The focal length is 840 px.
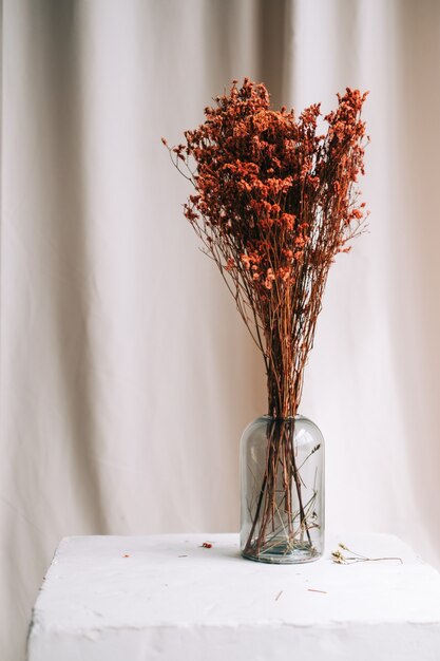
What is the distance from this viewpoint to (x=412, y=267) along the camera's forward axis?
6.55ft

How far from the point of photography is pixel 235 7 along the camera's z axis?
1.97 metres

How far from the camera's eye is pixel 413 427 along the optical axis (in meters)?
2.00

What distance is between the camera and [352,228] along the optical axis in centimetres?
198

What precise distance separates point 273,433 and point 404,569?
0.29 m

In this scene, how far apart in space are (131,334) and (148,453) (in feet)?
0.93

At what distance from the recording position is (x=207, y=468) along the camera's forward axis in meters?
1.99

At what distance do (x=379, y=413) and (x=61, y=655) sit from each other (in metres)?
1.12

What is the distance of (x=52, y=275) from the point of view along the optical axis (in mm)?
1949

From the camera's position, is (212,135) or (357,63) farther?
(357,63)

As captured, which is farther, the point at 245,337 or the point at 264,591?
the point at 245,337

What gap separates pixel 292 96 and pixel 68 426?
92 centimetres

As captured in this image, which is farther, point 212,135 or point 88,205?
point 88,205

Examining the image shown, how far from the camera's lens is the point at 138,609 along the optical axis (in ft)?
3.61

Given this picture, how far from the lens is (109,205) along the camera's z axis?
1941 mm

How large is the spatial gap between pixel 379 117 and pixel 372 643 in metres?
1.30

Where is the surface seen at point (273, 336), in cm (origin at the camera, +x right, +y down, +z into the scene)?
(8, 1, 131)

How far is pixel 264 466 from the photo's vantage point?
1.30 m

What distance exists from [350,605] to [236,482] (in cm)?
88

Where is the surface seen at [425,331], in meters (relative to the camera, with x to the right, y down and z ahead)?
(0.49, 0.00, 2.00)

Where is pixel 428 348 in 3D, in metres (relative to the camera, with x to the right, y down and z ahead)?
(0.50, 0.04, 1.99)
